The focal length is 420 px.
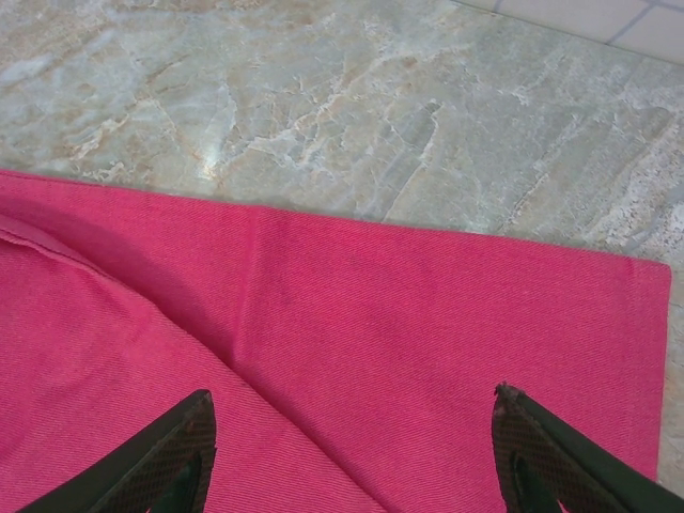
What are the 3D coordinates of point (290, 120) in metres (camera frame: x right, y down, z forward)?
(-0.034, -0.083, 0.254)

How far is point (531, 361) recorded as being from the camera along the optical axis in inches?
9.20

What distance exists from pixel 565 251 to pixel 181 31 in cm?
26.9

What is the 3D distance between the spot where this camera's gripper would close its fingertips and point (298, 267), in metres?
0.15

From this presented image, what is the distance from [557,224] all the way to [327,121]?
0.15 metres

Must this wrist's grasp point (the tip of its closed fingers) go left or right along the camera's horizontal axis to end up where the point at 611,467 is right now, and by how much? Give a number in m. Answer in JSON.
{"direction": "right", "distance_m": 0.036}

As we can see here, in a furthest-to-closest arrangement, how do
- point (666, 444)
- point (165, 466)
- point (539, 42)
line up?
point (539, 42) → point (666, 444) → point (165, 466)

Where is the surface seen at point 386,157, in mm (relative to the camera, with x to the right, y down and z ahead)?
(23, -59, 249)

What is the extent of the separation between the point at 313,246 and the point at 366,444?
0.377 feet

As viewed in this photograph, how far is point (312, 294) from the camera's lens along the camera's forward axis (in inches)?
9.52

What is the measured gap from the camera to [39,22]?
267 millimetres

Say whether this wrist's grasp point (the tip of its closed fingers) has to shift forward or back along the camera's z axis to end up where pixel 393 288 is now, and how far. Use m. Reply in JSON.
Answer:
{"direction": "forward", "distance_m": 0.145}

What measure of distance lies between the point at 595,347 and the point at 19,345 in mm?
328

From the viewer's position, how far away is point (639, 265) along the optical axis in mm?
234

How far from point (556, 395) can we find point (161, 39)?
0.32 m

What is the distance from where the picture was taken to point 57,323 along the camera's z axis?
9.44 inches

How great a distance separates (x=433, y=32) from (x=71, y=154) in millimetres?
236

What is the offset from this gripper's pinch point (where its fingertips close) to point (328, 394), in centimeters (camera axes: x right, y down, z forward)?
(-1.2, 4.2, 14.1)

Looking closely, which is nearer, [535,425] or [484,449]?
[535,425]

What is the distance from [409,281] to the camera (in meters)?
0.24

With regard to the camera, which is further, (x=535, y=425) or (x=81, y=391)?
(x=81, y=391)

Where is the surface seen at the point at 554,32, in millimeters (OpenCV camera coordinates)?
(126, -137, 252)

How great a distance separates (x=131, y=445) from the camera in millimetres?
67

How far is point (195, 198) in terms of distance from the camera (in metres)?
0.25

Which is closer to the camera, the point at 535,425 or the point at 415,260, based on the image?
the point at 535,425

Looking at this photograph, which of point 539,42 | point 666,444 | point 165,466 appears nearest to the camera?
point 165,466

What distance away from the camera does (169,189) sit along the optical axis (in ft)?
0.83
